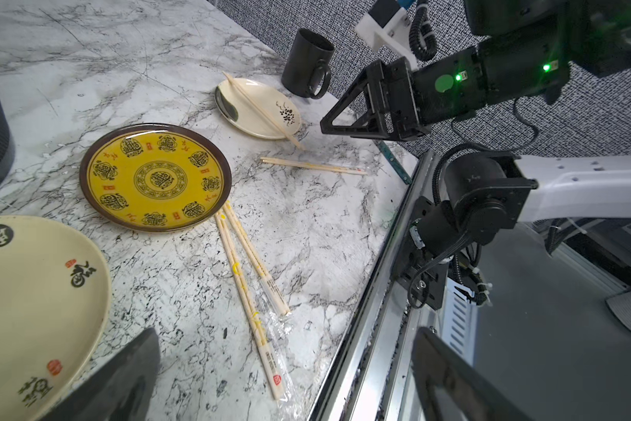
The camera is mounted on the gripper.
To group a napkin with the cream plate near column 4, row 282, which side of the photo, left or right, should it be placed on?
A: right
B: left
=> B
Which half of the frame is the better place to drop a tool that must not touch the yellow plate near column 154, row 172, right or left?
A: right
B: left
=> A
